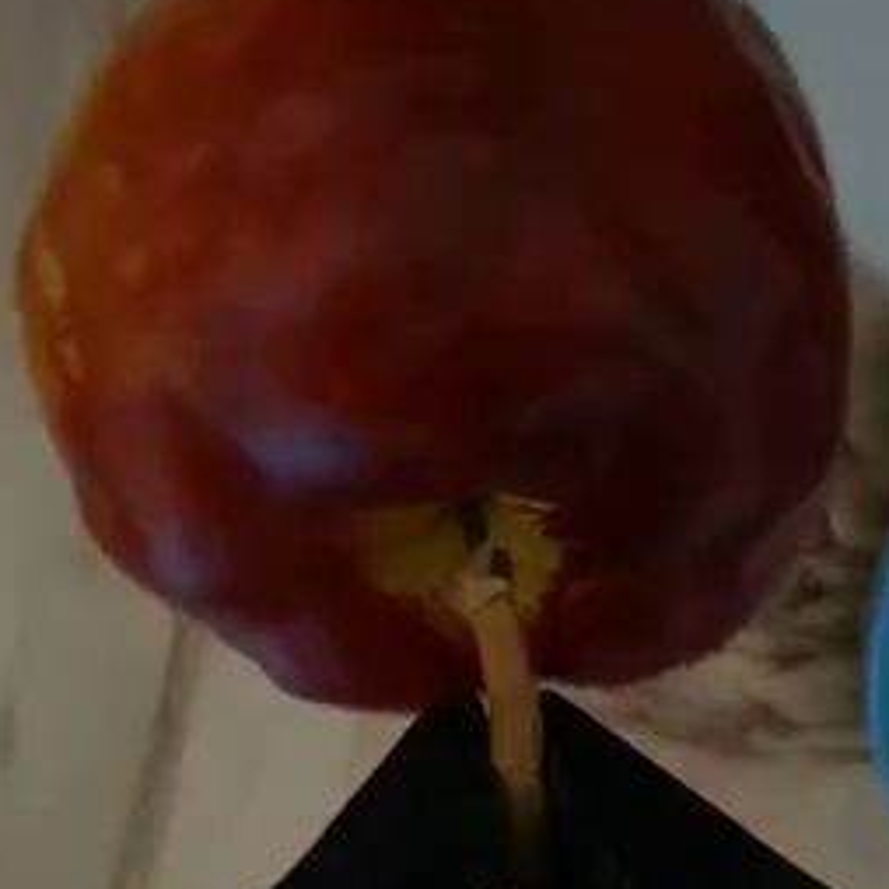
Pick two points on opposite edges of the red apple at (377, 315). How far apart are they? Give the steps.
True span ≈ 7.6 cm
Edge pixels: (22, 315), (845, 315)
Apparent span = 845 − 22 = 823 px
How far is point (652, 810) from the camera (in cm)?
8.0
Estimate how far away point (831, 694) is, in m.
0.31
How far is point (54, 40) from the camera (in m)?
0.24
